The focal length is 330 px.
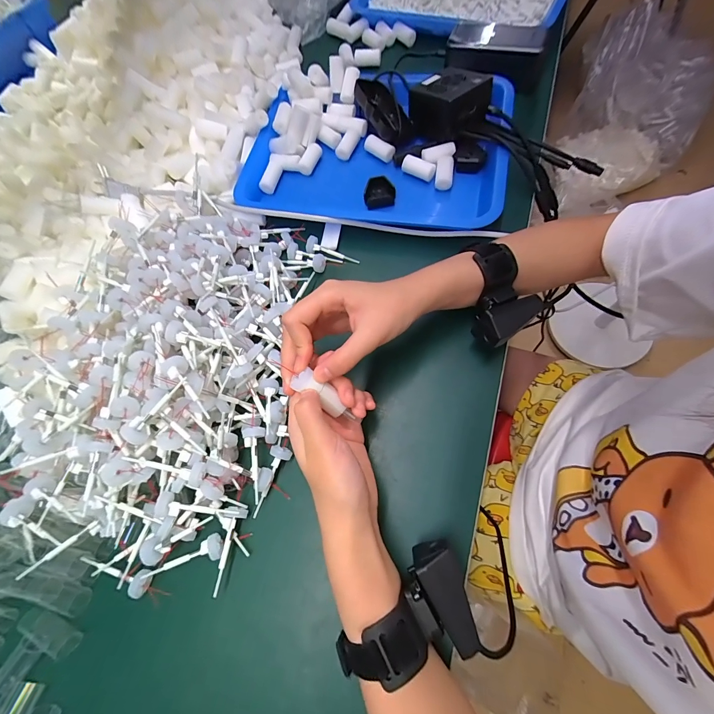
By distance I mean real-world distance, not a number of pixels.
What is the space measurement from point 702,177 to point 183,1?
186.8 centimetres

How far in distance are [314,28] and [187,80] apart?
0.262 m

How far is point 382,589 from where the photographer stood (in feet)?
0.728

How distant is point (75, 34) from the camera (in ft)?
1.808

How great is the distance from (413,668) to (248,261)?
405 millimetres

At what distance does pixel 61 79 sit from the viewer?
55.3 cm

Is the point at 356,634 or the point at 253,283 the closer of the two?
the point at 356,634

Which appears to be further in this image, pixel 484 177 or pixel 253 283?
pixel 484 177

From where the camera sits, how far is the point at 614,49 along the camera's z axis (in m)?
1.182

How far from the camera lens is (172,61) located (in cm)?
48.6

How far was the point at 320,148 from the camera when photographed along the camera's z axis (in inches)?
18.25

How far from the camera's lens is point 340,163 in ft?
1.537

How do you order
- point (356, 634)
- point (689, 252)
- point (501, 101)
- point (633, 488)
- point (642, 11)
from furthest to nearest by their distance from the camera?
1. point (642, 11)
2. point (501, 101)
3. point (633, 488)
4. point (689, 252)
5. point (356, 634)

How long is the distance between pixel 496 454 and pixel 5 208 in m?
0.815

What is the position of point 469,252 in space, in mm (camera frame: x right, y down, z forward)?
(105, -97, 310)

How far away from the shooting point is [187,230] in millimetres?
388

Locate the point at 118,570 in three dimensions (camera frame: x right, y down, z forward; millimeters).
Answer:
(-213, 190, 296)

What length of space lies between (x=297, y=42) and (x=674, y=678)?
891mm

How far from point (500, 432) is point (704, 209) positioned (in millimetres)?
440

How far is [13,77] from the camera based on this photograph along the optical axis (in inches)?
23.05

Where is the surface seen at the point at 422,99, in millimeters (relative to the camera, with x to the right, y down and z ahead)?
(82, -322, 413)

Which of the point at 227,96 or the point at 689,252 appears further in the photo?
the point at 227,96

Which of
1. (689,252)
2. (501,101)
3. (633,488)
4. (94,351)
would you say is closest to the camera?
(689,252)
